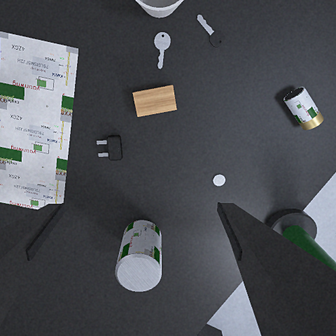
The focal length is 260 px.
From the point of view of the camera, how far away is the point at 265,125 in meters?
0.446

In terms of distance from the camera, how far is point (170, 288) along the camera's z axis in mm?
551

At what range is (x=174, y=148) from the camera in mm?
454

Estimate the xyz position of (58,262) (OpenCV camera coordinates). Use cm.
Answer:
(-22.7, 19.4, 52.3)

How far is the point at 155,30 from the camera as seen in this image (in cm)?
39.5

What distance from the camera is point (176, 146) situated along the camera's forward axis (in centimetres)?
45.3

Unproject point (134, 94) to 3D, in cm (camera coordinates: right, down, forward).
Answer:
(-5.1, -11.2, 39.0)

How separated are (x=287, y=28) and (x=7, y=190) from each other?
549mm

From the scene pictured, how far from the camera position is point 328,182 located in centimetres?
134.8

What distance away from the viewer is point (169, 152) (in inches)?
17.97

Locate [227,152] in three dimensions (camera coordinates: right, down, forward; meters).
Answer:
(0.104, -0.028, 0.459)

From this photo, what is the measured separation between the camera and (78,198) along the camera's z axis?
479 mm

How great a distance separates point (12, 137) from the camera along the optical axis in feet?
1.438

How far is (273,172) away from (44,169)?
1.364 feet

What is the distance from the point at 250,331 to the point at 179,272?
1.476 metres

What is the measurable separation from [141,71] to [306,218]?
0.392 m
